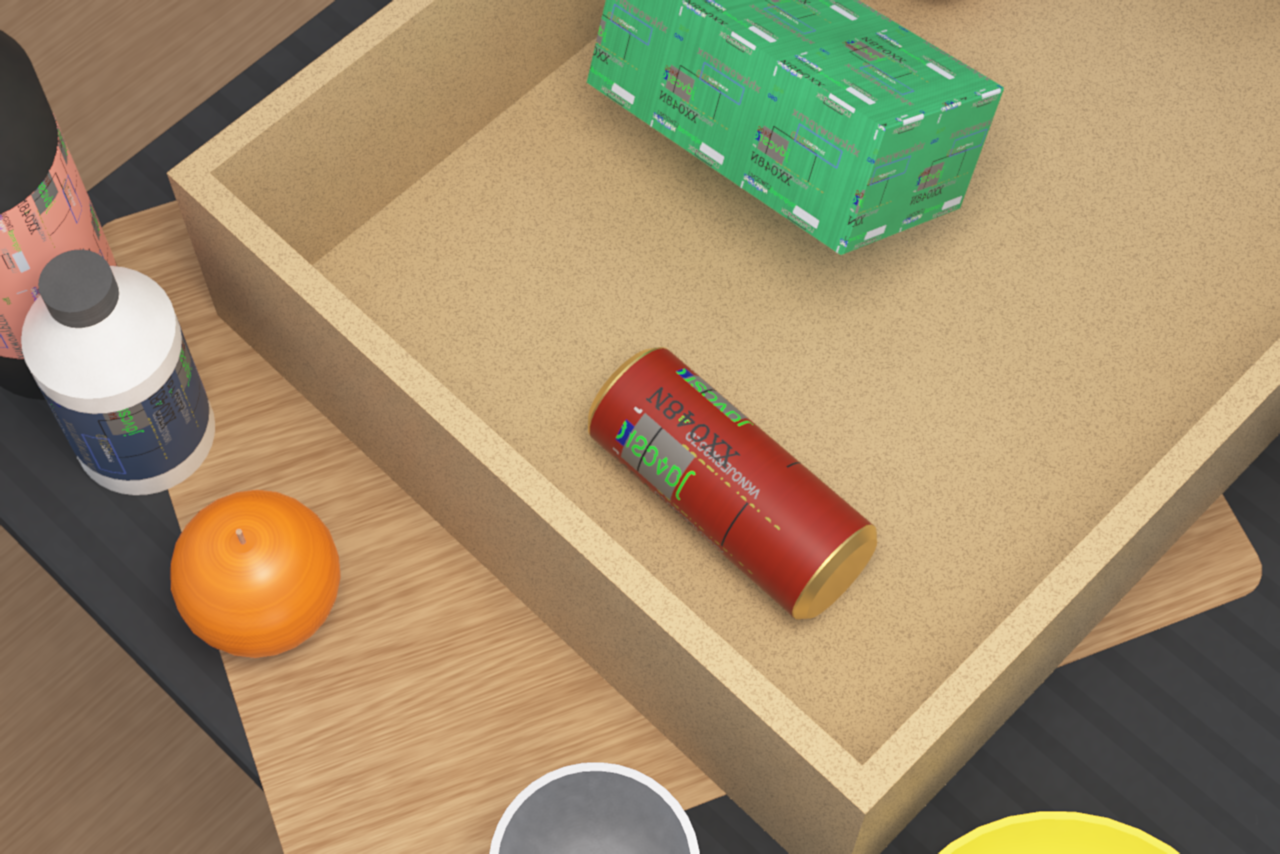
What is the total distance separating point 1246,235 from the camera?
101.1 cm

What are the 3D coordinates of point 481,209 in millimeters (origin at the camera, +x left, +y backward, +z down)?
(78, -1017, -107)

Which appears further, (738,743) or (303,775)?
(303,775)

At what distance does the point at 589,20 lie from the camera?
1.048m

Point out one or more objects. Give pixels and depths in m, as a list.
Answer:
- bottle [117, 374]: 0.863 m

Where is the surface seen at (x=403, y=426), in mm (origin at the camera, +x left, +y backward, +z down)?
(100, -875, 0)

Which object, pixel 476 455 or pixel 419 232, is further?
pixel 419 232

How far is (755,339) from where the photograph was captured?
98.4cm

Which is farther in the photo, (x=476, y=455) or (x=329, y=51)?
(x=329, y=51)

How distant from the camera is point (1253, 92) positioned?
3.445ft

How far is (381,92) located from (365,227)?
0.087 m

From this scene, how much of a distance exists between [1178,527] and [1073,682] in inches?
3.23

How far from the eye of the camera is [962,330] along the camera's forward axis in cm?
98.6

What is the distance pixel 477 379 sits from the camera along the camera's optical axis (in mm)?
973

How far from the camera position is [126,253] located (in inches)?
39.71

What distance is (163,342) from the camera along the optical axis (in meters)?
0.874

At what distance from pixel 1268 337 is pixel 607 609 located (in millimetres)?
366

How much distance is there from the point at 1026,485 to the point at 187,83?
3.871 feet
